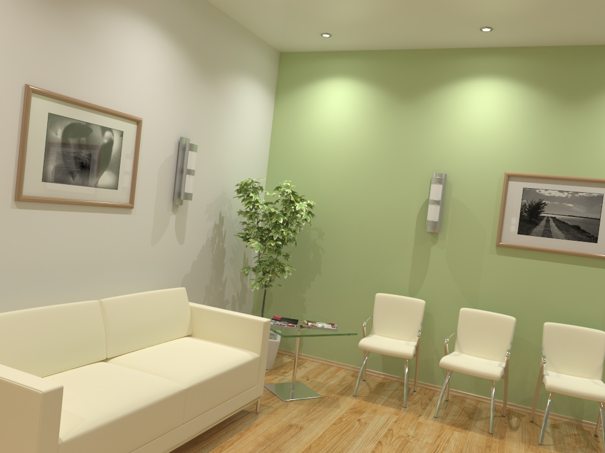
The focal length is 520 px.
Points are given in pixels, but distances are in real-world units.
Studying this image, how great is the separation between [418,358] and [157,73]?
133 inches

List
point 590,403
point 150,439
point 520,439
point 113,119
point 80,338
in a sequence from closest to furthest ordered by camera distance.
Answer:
point 150,439 → point 80,338 → point 113,119 → point 520,439 → point 590,403

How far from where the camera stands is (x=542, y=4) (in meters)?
3.93

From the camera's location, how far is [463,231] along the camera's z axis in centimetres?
505

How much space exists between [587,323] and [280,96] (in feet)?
12.5

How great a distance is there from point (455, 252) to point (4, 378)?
156 inches

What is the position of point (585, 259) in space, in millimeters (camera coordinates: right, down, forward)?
(2499, 289, 4622)

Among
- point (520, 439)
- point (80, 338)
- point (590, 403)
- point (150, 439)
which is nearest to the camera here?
point (150, 439)

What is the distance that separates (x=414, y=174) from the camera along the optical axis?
17.2ft

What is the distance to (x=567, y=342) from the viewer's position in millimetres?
4500

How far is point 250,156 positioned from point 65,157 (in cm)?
238

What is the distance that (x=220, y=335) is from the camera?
4149mm

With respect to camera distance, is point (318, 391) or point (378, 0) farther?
point (318, 391)

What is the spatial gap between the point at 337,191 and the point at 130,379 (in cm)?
314

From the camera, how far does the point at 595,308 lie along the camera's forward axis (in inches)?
181

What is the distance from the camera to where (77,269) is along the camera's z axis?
3.63 m

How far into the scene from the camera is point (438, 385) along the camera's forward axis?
513 cm

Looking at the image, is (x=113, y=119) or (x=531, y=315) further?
(x=531, y=315)

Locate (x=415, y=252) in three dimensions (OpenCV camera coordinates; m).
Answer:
(1.13, 0.26, 5.24)

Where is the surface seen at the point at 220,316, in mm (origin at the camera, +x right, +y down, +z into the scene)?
(-648, 713, 4148)

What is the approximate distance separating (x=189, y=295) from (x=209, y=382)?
160 cm

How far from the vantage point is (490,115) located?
4.97m
